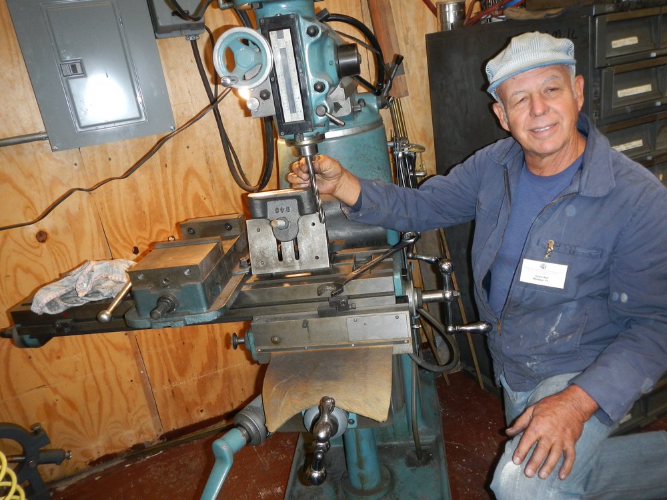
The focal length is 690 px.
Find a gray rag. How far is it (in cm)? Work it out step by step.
Pixel: (82, 287)
Edge pixels: (30, 307), (133, 263)
Apparent size = √((133 - 30)² + (307 - 263)²) = 112 px
Actual size ≈ 25.9 cm
Depth = focal length · actual size / apparent size = 690 · 25.9 / 112 = 159.6 cm
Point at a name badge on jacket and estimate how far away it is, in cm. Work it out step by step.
Pixel: (543, 273)
Edge pixels: (521, 270), (565, 277)
Apparent size = √((565 - 521)² + (277 - 270)²) = 45 px
Actual size ≈ 10.1 cm
Depth = focal length · actual size / apparent size = 690 · 10.1 / 45 = 154.9 cm
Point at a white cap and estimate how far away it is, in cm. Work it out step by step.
Pixel: (528, 57)
Edge pixels: (486, 71), (571, 41)
Apparent size = √((571 - 486)² + (71 - 41)²) = 90 px
Actual size ≈ 20.3 cm
Depth = focal length · actual size / apparent size = 690 · 20.3 / 90 = 155.6 cm
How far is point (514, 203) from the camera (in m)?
1.670
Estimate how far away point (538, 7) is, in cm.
186.5
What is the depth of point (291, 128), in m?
1.416
